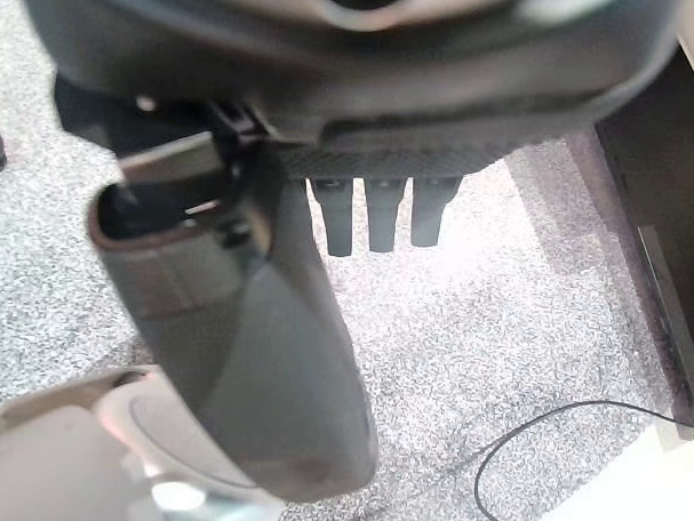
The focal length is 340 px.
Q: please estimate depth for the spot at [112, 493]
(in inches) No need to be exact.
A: 5 in.
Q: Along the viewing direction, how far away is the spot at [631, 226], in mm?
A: 556 mm.
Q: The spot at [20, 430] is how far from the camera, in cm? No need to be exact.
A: 14 cm.
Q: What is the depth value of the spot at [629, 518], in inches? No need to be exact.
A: 19 in.
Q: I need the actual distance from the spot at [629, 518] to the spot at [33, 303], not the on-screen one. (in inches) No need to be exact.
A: 34 in.
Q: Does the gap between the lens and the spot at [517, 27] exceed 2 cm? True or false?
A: True.
